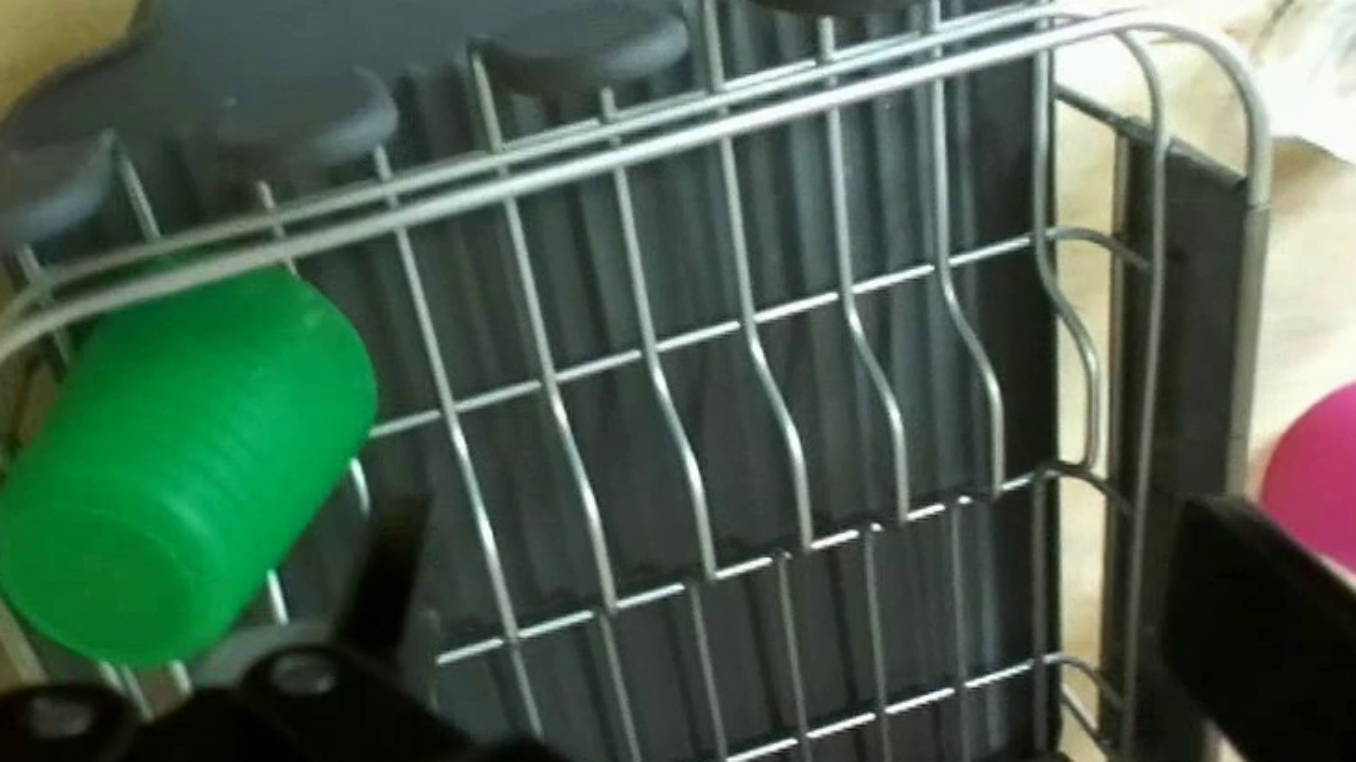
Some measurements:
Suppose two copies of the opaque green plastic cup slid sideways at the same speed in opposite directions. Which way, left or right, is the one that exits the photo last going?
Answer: right
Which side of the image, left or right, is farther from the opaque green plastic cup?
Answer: right
